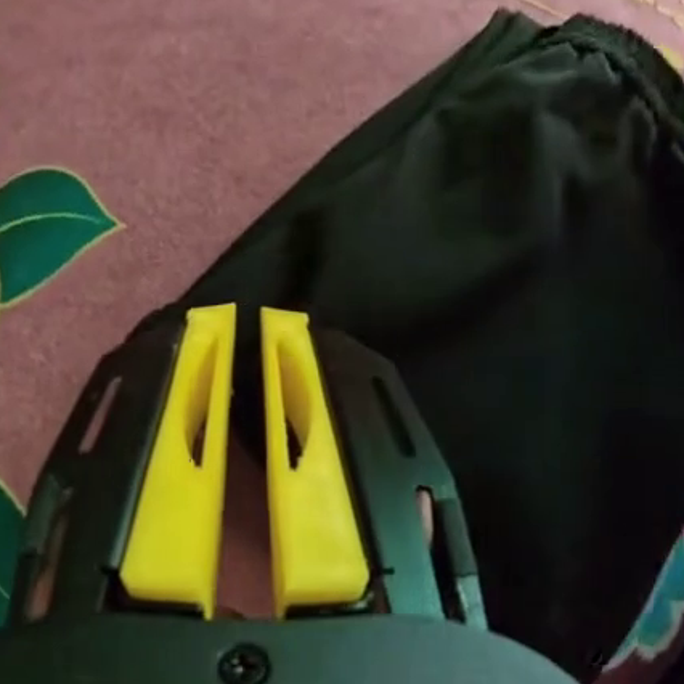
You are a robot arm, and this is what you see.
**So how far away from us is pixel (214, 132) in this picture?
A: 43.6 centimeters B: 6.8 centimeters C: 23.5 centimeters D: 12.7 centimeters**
C

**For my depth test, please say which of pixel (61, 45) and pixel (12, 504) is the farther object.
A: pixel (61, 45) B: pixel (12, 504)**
A

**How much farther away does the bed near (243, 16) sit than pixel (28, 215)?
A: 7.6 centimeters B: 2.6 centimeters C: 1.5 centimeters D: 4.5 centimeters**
D

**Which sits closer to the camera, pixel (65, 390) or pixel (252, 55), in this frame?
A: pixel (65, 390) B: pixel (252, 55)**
A

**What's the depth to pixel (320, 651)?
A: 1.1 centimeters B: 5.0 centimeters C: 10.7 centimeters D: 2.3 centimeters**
B

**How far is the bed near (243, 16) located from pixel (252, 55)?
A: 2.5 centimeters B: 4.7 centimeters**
B

